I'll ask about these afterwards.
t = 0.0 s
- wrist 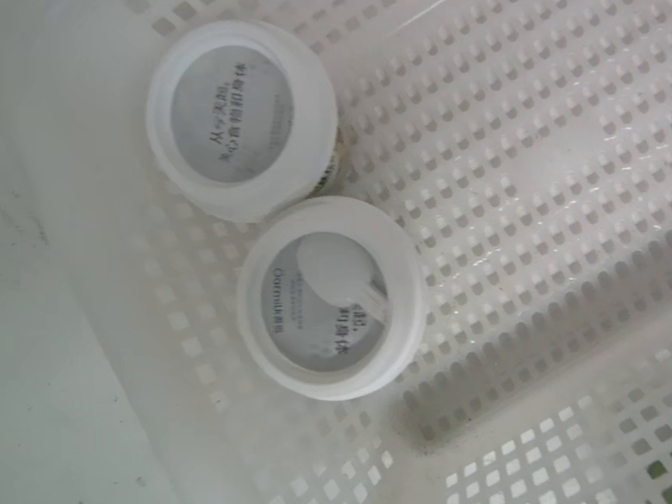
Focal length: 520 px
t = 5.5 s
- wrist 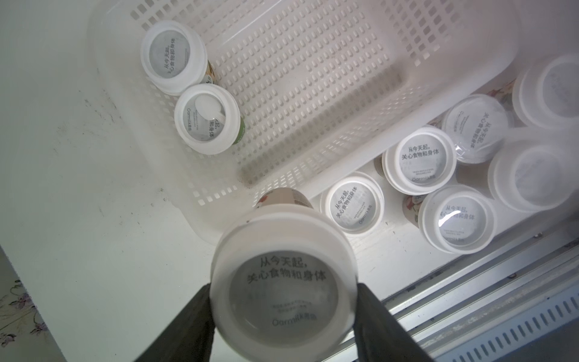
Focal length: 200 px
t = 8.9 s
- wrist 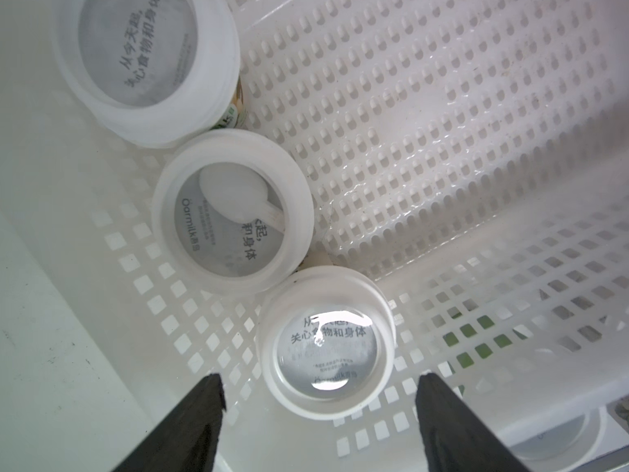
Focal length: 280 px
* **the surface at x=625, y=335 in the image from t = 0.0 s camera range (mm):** 236
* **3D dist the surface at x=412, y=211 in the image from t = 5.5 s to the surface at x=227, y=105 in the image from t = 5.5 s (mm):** 254
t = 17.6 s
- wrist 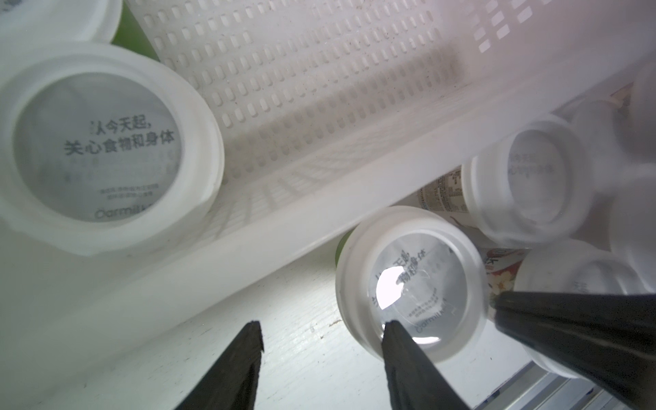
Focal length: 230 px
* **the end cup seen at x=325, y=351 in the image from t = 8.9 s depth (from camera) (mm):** 138
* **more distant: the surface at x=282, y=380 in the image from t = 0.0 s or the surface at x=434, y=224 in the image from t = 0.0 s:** surface at x=434, y=224 in the image from t = 0.0 s
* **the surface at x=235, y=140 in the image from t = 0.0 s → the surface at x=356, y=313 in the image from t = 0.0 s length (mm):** 75
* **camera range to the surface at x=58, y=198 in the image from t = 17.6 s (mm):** 77
